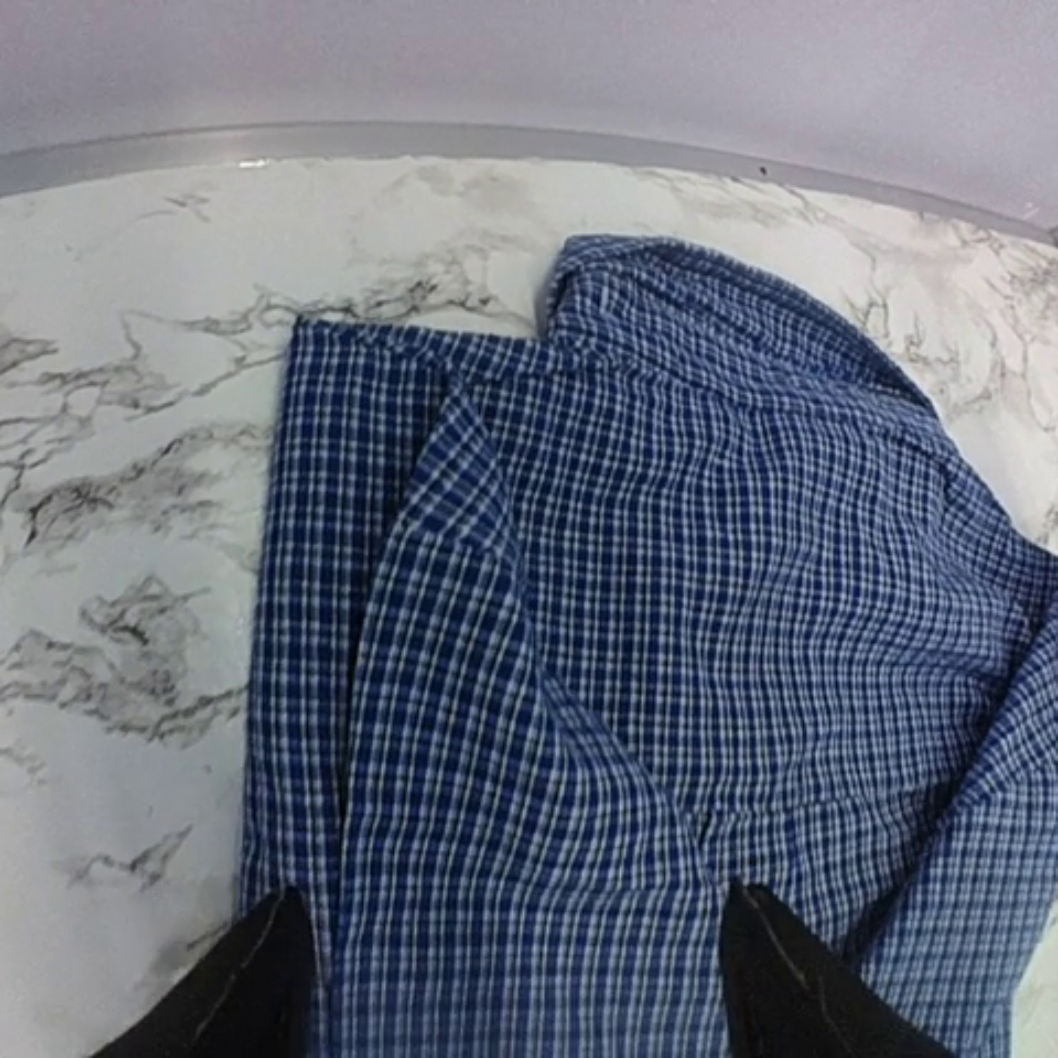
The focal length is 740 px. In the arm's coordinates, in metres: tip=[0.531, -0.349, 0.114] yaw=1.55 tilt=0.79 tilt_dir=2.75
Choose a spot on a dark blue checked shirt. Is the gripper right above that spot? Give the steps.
Dark blue checked shirt: pixel (651, 611)
Spot straight below the gripper: (397, 858)
Offset right in the picture ≈ 0.076 m
Offset up in the picture ≈ 0.068 m
Picture right, in the arm's axes = (cos(yaw), sin(yaw)) = (cos(1.55), sin(1.55)) = (0.021, 1.000)
Picture up, in the arm's axes = (-sin(yaw), cos(yaw)) = (-1.000, 0.021)
Move = offset right × picture right + offset up × picture up = 0.076 × (0.021, 1.000) + 0.068 × (-1.000, 0.021) = (-0.066, 0.077) m
Target = tip + move = (0.531, -0.349) + (-0.066, 0.077) = (0.465, -0.272) m
Length of the move = √((-0.066)² + 0.077²) = 0.101 m
Lined up (within 0.02 m)? 0.101 ≥ 0.02, so no
